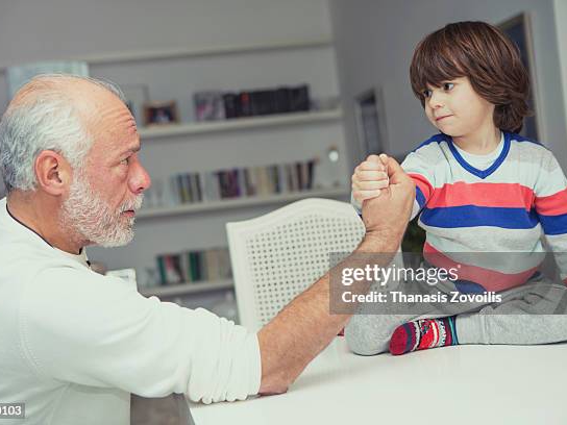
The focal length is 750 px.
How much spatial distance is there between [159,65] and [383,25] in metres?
1.75

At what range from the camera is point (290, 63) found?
536 cm

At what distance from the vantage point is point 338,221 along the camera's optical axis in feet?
6.07

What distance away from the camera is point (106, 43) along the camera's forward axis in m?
5.14

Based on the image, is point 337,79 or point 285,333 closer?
point 285,333

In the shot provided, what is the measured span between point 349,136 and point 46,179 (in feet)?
13.6

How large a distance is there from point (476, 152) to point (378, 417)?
572 mm

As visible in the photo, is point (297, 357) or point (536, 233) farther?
point (536, 233)

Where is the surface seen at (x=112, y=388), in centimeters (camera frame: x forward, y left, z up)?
(116, 26, -27)

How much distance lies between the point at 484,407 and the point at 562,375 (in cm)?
17

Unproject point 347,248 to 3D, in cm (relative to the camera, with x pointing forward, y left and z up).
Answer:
(185, -16, -9)

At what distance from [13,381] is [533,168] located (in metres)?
0.90

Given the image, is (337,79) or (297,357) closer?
(297,357)

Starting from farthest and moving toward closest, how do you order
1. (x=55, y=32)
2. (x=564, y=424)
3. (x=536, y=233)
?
(x=55, y=32) > (x=536, y=233) > (x=564, y=424)

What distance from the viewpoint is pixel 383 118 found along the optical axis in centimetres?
426

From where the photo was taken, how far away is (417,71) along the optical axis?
1.35m

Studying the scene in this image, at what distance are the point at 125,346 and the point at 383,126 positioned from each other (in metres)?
3.41

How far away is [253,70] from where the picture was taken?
5.29 metres

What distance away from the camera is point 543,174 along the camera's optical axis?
128 cm

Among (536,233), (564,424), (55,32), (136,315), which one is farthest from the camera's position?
(55,32)

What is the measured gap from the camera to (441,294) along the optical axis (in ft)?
4.22

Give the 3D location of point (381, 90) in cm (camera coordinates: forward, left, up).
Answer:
(426, -56, 69)

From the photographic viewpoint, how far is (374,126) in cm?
450
